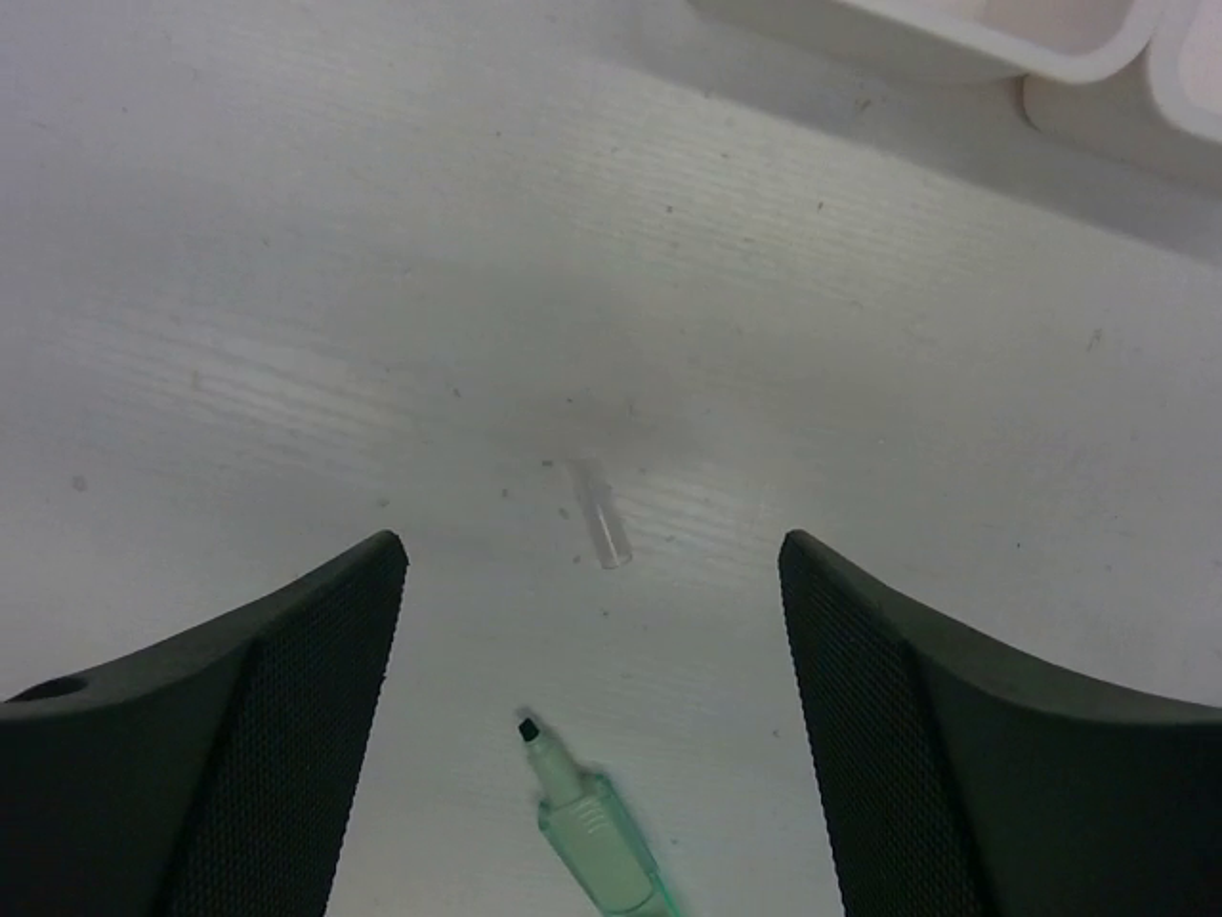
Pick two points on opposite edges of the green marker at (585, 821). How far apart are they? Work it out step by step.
Actual span ≈ 2.8 cm
Edges: (550, 843), (622, 799)
Span in pixels = sqrt((622 - 550)^2 + (843 - 799)^2) = 84 px
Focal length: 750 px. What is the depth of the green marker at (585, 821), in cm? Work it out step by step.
Distance = focal length * actual span / span in pixels = 750 * 2.8 / 84 = 25.0 cm
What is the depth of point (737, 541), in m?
0.233
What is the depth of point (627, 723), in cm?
24.6
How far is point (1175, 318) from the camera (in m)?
0.225
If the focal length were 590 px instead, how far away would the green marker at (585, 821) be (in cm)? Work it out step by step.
Distance = focal length * actual span / span in pixels = 590 * 2.8 / 84 = 19.7 cm
